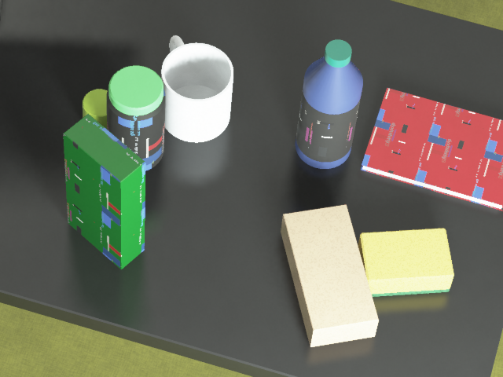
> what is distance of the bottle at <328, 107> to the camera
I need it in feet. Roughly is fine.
7
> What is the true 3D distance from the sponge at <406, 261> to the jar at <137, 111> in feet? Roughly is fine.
1
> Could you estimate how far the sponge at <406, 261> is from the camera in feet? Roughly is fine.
7
